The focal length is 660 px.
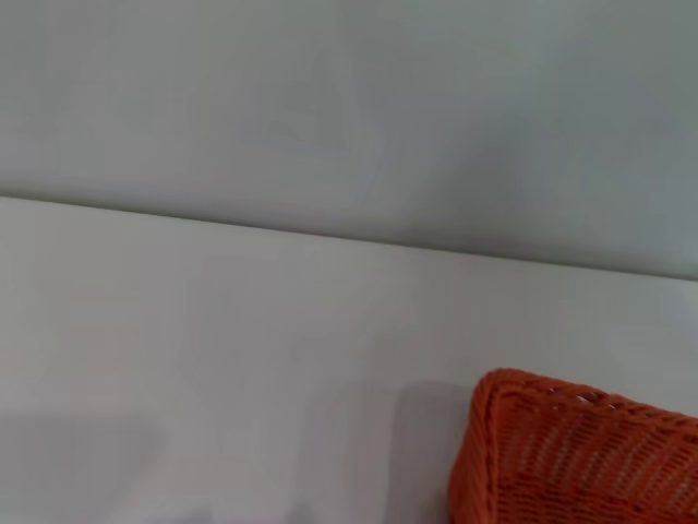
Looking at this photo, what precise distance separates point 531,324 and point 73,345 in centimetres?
34.9

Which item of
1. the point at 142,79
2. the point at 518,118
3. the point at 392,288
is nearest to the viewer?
the point at 142,79

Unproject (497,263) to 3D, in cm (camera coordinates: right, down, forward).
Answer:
(13.6, -0.1, 57.8)

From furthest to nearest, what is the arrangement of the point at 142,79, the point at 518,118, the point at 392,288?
the point at 392,288
the point at 518,118
the point at 142,79

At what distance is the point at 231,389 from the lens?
425 millimetres

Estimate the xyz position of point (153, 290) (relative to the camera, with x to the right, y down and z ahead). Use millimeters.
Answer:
(-126, 17, 447)

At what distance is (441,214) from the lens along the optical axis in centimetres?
54.8

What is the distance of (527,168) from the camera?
50.2 cm

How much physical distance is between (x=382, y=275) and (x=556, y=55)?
0.206 metres

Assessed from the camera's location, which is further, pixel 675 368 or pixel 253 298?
pixel 675 368

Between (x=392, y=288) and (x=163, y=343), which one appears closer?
(x=163, y=343)

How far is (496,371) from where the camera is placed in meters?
0.396

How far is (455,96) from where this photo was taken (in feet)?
1.399

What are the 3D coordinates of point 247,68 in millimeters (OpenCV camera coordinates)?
(-55, -115, 389)

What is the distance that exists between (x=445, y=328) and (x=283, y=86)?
0.225 m

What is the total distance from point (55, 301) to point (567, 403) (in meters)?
0.323

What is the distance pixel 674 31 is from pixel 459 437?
0.290 meters

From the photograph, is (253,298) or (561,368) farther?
(561,368)

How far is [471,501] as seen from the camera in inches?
13.51

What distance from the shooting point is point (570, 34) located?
1.284 ft

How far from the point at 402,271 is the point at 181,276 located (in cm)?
17.7

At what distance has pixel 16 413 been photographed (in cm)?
37.3

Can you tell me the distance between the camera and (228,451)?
0.401 m
